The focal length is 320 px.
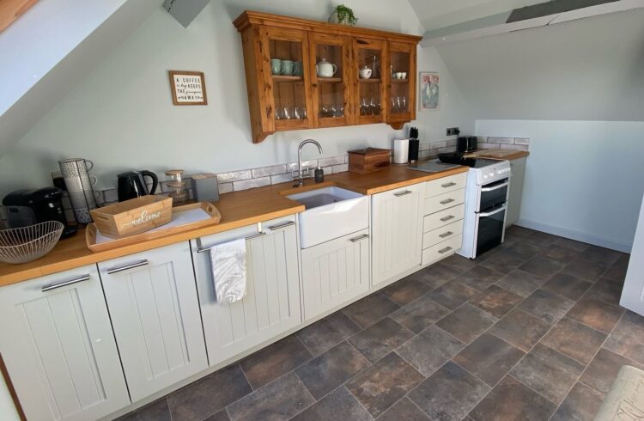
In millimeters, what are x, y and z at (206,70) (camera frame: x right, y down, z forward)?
(-759, -922, 2125)

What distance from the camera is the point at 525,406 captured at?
62.8 inches

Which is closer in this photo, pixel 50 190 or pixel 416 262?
pixel 50 190

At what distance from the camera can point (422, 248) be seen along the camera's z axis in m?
2.79

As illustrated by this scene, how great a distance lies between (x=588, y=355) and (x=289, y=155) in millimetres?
2338

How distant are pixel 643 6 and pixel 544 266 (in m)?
1.99

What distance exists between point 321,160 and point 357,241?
0.86 meters

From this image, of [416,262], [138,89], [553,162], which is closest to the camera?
[138,89]

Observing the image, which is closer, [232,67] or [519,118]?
[232,67]

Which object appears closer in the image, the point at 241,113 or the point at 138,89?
the point at 138,89

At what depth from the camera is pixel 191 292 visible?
1650 millimetres

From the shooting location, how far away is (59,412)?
1.45 m

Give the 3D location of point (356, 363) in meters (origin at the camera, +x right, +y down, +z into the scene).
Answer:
(0.20, 0.90, 1.90)

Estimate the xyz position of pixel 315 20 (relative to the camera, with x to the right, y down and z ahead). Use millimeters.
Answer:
(-48, -1428, 2428)

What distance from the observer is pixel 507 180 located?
322 cm

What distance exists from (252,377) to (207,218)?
0.95 meters

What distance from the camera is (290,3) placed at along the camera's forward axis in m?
2.35

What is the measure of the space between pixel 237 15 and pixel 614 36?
2.75 m

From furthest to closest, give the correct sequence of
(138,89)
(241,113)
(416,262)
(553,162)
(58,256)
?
(553,162), (416,262), (241,113), (138,89), (58,256)

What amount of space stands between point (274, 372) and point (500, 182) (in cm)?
268

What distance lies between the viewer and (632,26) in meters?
2.28

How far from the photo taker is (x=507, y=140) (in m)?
3.77

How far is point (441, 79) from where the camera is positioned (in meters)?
3.54
